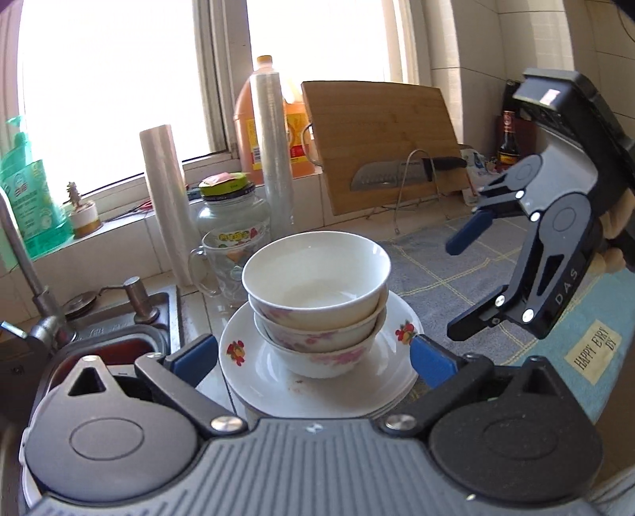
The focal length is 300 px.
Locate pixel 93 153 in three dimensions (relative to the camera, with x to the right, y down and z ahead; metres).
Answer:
(-0.472, -0.242, 0.469)

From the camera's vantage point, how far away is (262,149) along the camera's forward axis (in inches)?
16.94

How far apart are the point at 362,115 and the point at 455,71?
37.6 centimetres

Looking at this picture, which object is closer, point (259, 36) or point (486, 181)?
point (259, 36)

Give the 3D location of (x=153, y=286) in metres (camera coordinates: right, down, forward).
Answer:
(-0.269, 0.033, 0.447)

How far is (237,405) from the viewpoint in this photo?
0.245 m

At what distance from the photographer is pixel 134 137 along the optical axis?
0.502 metres

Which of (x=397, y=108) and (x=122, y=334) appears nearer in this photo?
(x=122, y=334)

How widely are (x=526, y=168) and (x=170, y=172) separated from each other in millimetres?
425

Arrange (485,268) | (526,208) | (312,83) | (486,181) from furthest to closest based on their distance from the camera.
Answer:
(486,181) > (312,83) > (485,268) > (526,208)

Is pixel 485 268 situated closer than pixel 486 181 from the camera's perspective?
Yes

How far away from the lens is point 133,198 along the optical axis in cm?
51.6

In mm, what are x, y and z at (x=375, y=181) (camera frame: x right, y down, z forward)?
(109, -149, 500)

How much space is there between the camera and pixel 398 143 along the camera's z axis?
1.709ft

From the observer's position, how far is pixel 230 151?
57.5 cm

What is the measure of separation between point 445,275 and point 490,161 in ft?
1.543

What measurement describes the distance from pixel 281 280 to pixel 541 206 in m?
0.211

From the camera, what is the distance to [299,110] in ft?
1.590

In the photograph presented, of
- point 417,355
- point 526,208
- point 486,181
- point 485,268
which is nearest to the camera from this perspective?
point 417,355

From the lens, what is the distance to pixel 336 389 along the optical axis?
225 millimetres

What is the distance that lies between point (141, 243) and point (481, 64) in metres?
0.943

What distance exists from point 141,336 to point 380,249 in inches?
12.82

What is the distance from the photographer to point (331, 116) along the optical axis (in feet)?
1.549
